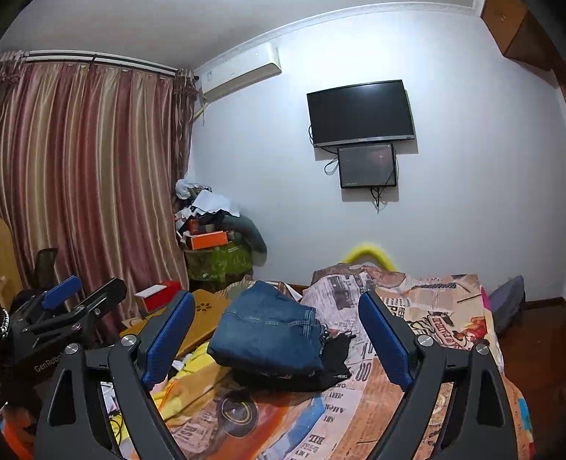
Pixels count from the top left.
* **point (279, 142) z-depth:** 1.742 metres
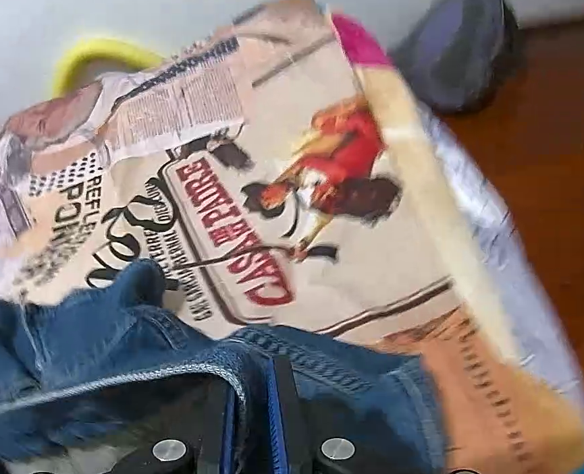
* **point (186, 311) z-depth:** 0.303 metres
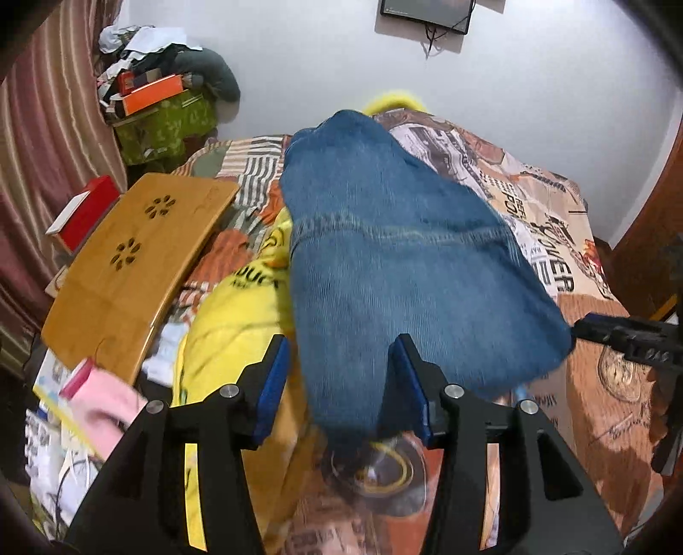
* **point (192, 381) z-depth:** 0.239 metres
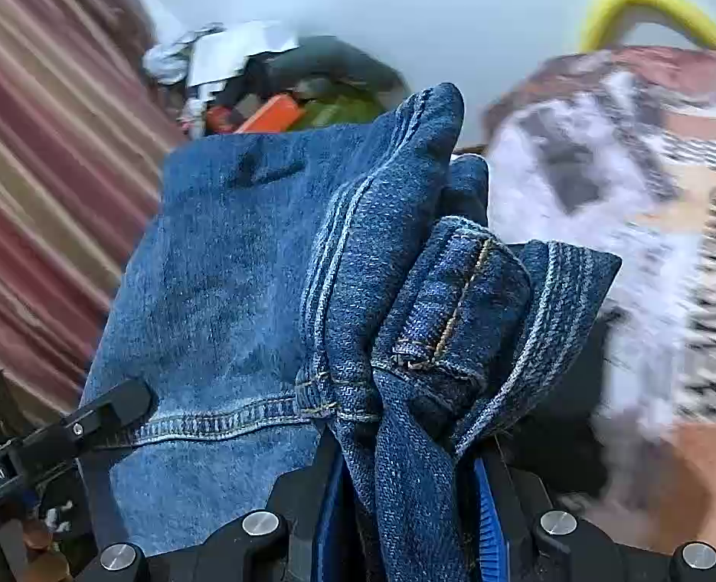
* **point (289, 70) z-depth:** 1.425 metres
